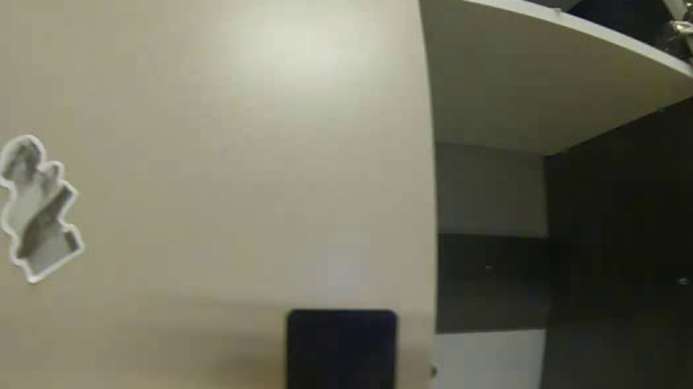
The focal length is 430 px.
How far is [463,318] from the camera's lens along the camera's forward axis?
0.421 m

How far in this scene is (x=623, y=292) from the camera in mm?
310

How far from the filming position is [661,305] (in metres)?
0.257

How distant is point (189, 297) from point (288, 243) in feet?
0.121

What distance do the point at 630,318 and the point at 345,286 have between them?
0.310 metres

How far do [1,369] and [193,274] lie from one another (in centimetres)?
8.9

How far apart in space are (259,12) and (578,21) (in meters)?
0.178

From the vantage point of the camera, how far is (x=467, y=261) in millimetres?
433

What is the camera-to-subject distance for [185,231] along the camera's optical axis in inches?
4.97

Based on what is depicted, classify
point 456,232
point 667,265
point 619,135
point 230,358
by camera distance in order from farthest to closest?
1. point 456,232
2. point 619,135
3. point 667,265
4. point 230,358

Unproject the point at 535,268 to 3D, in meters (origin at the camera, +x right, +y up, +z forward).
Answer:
(0.218, -0.087, 0.444)

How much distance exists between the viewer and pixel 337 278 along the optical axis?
13.0cm

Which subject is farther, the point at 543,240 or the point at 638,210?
the point at 543,240

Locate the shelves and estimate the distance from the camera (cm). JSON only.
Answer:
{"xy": [536, 65], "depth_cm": 25.0}

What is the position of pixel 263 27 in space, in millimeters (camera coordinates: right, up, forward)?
(-30, 74, 148)

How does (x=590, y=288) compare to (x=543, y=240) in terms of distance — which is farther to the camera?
(x=543, y=240)

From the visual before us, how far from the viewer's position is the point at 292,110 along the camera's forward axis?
14.1 centimetres

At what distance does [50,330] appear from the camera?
11.1 cm
